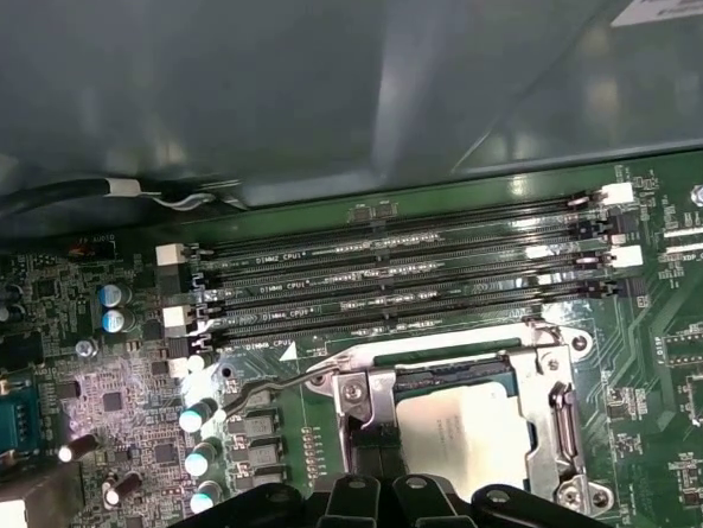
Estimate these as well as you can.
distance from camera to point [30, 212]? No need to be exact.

5 in.

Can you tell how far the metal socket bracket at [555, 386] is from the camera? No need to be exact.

6 in.

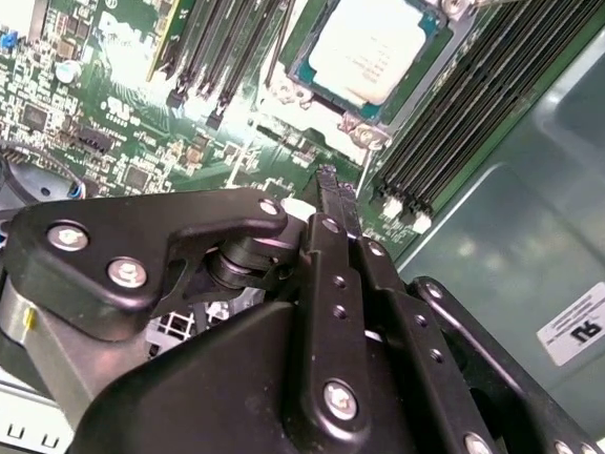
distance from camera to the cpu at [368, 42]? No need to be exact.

7 in.

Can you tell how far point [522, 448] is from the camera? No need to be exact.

3 in.

